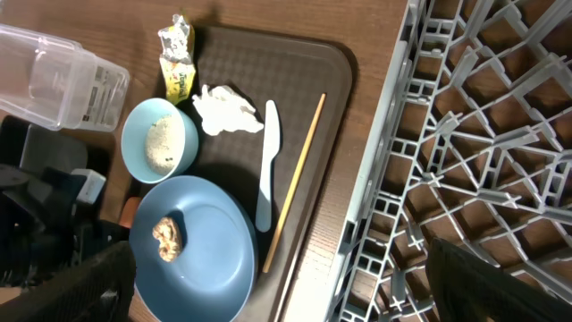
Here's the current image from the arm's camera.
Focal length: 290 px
Question: If the image gets a direction arrow showing which way the rice near (165, 134) must move to reach the gripper, does it point right or left?
Answer: Right.

Question: If the image were rotated 90 degrees counterclockwise, would the knife near (271, 148) be above or below the light blue cup near (154, 108)?
Answer: Above.

Question: As the camera sees it, are both 'the gripper isn't right of the rice near (165, 134)' and 'the rice near (165, 134) isn't left of the gripper' true?
Answer: No.

Question: If the light blue cup near (154, 108) stays put and the knife near (271, 148) is nudged so they separate, which way is the knife near (271, 148) nudged, left or right, as the camera sees it?
Answer: Right.

